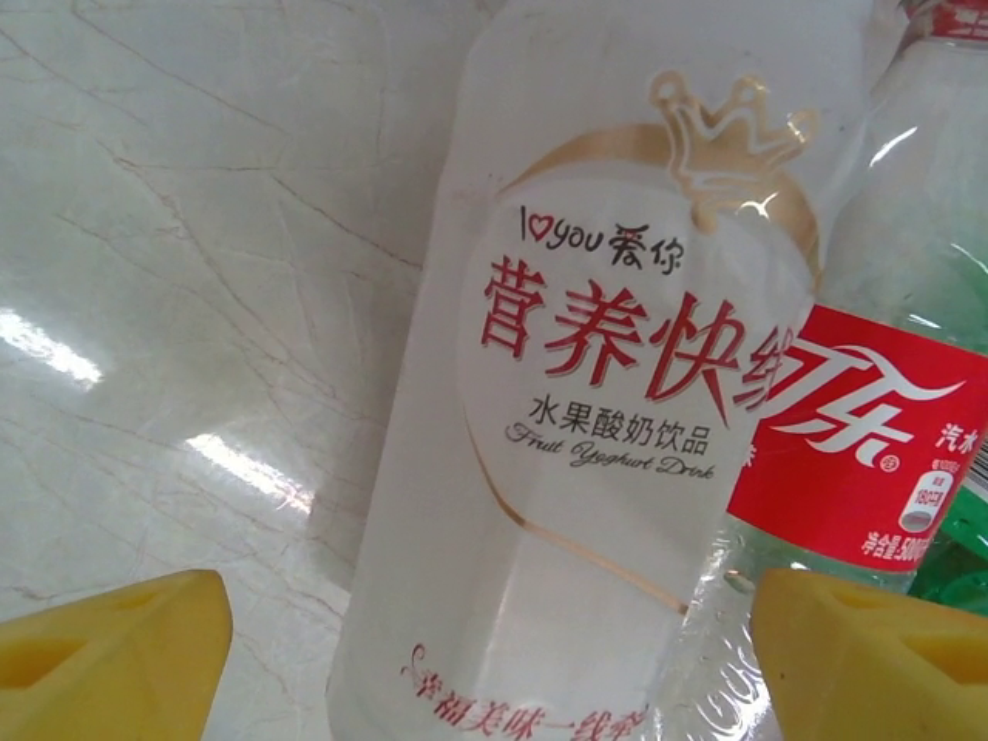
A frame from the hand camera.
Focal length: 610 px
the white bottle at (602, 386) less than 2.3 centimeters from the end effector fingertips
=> no
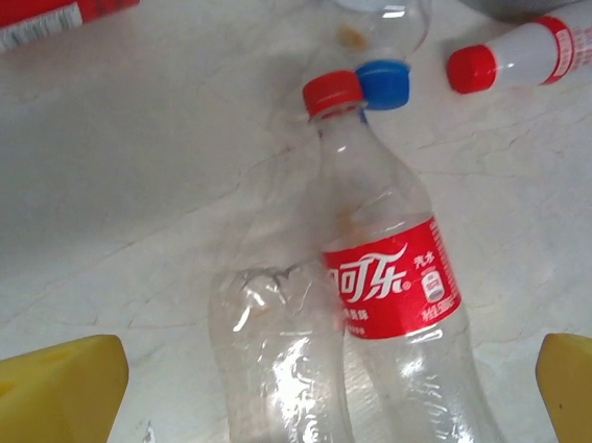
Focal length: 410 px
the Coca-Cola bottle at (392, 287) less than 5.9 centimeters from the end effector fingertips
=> no
